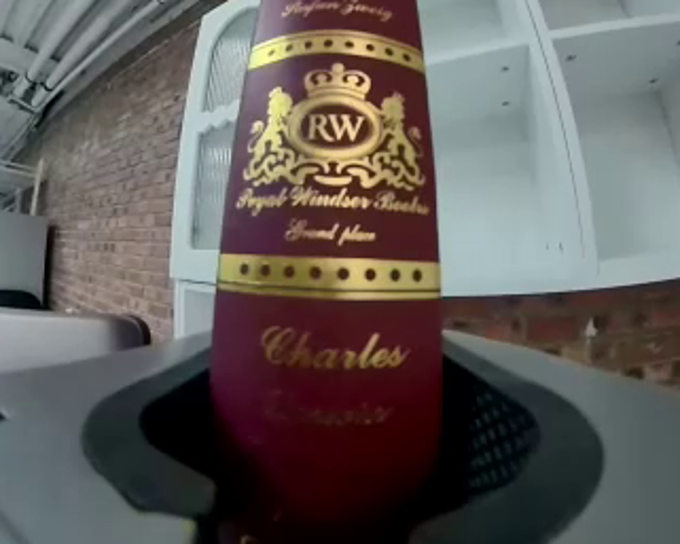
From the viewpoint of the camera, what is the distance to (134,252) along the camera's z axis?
4.242 feet

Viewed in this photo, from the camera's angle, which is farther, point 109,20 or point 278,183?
point 109,20

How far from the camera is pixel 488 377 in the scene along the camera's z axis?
0.07 m

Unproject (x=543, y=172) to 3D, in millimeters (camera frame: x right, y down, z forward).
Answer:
(321, -140, 433)

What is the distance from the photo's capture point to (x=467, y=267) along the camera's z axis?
60.5 centimetres

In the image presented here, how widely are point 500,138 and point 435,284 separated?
23.83 inches

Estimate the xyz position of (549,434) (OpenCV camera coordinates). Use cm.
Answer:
(3.7, 3.2, 5.3)

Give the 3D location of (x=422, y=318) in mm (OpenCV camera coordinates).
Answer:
(19, 11, 77)

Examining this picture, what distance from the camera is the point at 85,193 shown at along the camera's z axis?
1629 millimetres

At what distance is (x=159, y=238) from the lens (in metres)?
1.19

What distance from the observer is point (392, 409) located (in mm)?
74

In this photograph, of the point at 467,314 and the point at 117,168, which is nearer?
the point at 467,314

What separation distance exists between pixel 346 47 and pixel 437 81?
451 millimetres

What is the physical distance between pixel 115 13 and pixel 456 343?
2.06 m

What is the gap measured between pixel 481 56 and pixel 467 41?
0.29 m

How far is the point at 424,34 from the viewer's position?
1.916 ft

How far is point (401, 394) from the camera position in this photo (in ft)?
0.24

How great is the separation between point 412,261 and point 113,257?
5.673 feet

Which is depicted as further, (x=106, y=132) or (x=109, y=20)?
(x=106, y=132)

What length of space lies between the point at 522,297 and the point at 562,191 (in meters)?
0.34

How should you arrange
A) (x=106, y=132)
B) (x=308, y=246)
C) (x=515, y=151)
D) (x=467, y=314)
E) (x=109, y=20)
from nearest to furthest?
(x=308, y=246) → (x=515, y=151) → (x=467, y=314) → (x=109, y=20) → (x=106, y=132)

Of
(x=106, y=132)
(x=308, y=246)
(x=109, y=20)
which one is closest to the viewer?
(x=308, y=246)

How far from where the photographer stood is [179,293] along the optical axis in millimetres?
643
